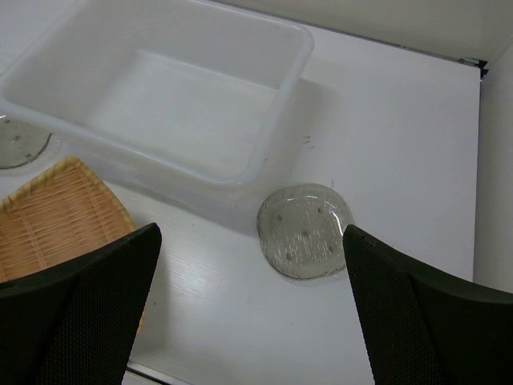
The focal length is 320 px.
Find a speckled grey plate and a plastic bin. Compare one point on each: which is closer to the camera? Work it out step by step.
Speckled grey plate: pixel (303, 220), depth ≈ 48.6 cm
Plastic bin: pixel (179, 86), depth ≈ 59.4 cm
Comparison: 48.6 < 59.4
Closer to the camera: speckled grey plate
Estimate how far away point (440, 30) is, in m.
0.634
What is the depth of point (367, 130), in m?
0.567
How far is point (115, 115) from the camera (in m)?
0.562
